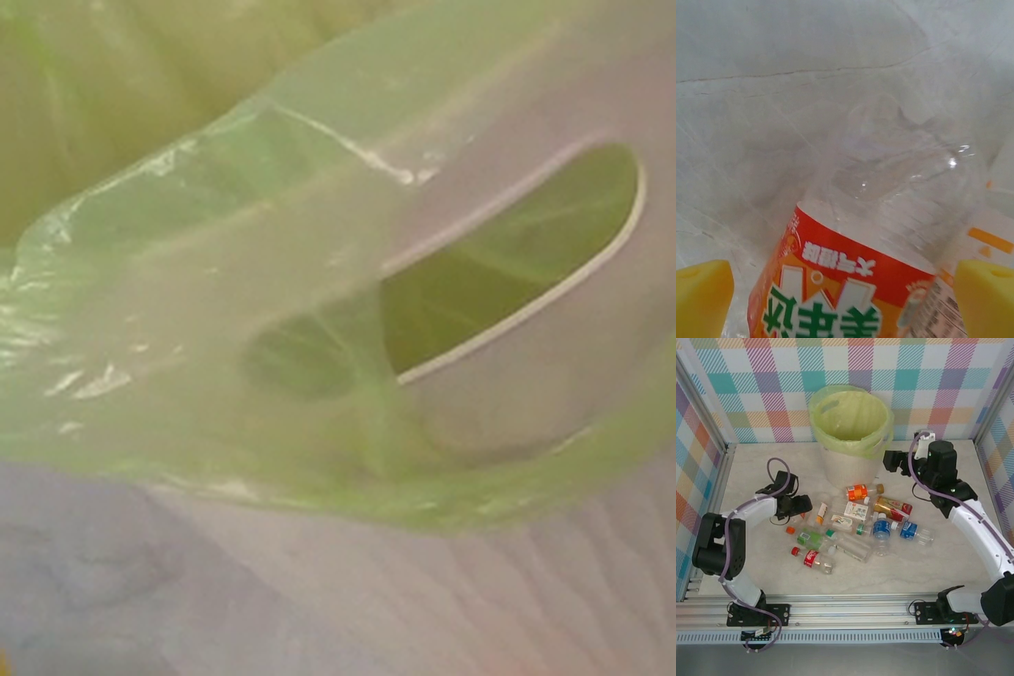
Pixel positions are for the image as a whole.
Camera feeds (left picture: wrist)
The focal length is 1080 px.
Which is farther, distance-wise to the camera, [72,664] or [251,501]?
[72,664]

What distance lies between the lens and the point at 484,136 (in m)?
0.177

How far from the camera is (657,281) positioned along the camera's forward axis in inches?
8.54

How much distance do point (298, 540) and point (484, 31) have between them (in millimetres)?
143

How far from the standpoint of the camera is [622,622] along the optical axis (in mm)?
324

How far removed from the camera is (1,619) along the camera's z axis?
0.602 m

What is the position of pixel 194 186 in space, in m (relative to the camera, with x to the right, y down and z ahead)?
(-0.023, -0.025, 0.181)

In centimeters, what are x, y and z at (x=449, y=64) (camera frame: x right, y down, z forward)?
(1.8, -4.5, 17.4)

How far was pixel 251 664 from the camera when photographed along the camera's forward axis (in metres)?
0.507

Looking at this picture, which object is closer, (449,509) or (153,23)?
(449,509)

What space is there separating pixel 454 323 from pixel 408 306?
0.047ft

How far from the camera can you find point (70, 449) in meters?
0.200

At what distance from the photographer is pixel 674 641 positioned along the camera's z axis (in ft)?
1.125

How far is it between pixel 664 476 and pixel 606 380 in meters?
0.059

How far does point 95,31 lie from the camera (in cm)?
41.1

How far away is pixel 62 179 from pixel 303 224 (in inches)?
10.45

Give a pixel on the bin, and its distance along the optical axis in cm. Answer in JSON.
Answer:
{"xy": [575, 441], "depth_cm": 23.6}
